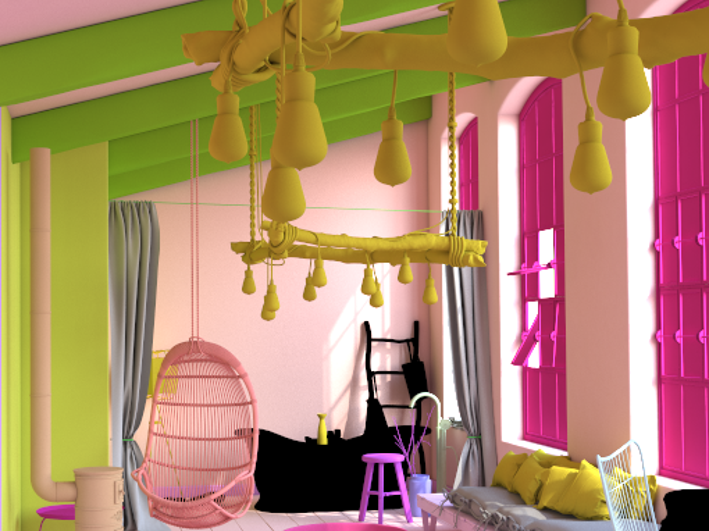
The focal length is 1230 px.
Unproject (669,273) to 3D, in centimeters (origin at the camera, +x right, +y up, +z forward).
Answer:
(203, -5, 803)

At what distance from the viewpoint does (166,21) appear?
6.18 meters

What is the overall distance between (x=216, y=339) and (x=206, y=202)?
54.9 inches

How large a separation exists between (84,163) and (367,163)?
436cm

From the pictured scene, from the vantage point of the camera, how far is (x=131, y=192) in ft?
39.8

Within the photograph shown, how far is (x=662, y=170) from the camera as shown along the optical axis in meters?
8.15

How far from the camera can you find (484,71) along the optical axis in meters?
3.21

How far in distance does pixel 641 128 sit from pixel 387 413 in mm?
5346

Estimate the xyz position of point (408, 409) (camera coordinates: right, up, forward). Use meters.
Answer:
(0.55, -1.49, 12.76)

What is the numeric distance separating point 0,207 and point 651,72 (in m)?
4.28

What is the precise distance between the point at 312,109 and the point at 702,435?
5.95 m

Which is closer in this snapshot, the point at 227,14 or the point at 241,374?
the point at 227,14

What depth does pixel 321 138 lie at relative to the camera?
7.31ft

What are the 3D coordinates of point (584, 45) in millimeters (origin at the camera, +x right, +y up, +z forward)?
(560, 537, 3040)

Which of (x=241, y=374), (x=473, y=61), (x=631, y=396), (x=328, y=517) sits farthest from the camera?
(x=328, y=517)

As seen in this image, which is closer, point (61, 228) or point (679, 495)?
point (679, 495)

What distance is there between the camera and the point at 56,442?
886 cm

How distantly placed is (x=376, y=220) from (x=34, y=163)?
5708 mm

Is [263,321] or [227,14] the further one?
[263,321]

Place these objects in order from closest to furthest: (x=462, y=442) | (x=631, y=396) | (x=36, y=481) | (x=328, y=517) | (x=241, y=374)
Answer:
(x=36, y=481), (x=631, y=396), (x=241, y=374), (x=328, y=517), (x=462, y=442)

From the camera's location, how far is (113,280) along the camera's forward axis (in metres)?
10.4

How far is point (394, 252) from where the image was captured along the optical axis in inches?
334

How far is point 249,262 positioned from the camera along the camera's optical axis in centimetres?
874
